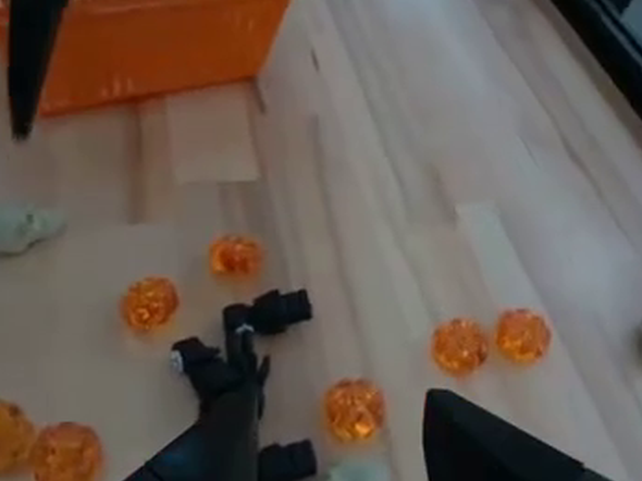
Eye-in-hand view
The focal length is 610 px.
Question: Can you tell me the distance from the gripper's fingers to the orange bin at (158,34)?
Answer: approximately 0.240 m

